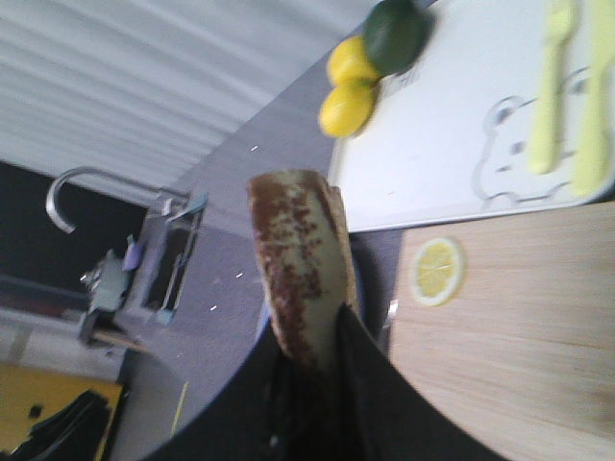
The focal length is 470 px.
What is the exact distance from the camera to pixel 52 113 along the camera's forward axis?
4.443 ft

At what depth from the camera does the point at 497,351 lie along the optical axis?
313 millimetres

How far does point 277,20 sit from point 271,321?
74.5 cm

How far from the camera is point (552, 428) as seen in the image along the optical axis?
0.27m

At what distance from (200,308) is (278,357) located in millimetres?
922

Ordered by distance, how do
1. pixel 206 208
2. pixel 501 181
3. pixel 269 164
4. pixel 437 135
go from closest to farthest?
pixel 501 181, pixel 437 135, pixel 269 164, pixel 206 208

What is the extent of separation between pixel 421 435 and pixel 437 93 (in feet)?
1.55

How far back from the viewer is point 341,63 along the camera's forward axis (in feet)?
1.93

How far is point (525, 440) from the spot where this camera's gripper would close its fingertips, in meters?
0.23

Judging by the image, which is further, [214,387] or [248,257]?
[248,257]

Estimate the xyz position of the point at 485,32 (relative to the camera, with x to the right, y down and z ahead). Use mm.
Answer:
(173, -179, 456)

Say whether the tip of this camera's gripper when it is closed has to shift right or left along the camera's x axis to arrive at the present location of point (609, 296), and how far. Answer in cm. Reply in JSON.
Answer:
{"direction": "right", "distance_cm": 16.4}

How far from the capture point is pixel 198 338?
3.033ft

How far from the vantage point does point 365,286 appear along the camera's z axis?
0.49 meters

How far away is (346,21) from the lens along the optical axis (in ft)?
2.41

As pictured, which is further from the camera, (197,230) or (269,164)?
(197,230)

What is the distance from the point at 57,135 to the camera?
5.044 ft

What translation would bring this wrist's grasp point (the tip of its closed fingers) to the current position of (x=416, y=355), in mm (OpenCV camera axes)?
(86, 76, 260)

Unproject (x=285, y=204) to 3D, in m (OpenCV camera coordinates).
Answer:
(-0.004, -0.003, 0.104)

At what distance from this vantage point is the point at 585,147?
315 mm

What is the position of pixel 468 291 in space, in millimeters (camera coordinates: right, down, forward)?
(121, 53, 351)

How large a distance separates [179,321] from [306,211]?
104.7cm

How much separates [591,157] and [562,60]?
98 mm

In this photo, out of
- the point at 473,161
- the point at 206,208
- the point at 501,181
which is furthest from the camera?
the point at 206,208

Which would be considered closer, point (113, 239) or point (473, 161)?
point (473, 161)

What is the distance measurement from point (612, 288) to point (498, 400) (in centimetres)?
9.8

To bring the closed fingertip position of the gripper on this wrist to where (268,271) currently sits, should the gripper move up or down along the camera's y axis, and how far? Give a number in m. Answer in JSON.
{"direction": "up", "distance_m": 0.021}
